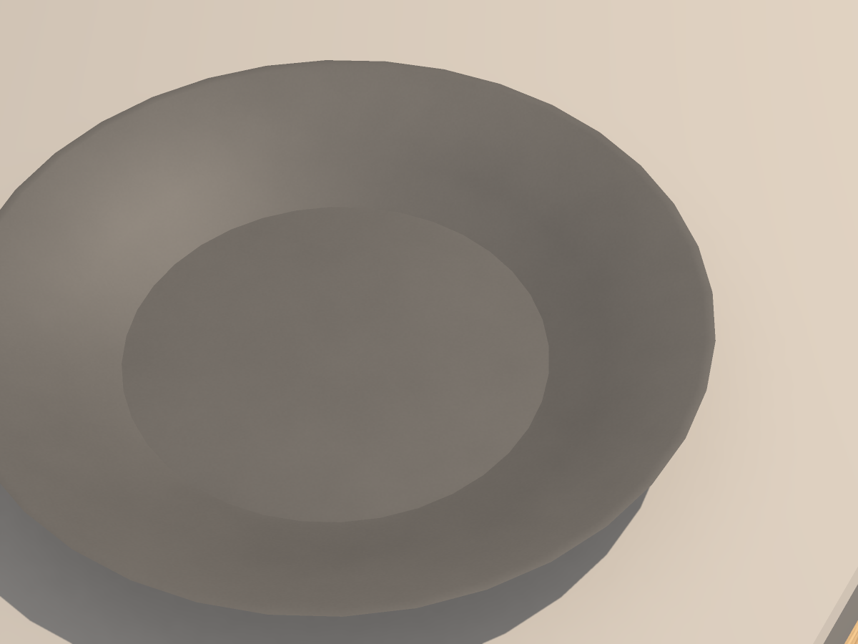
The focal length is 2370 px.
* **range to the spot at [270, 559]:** 63.5 cm
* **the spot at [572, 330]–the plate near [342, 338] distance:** 6.8 cm
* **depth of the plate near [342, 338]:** 70.2 cm
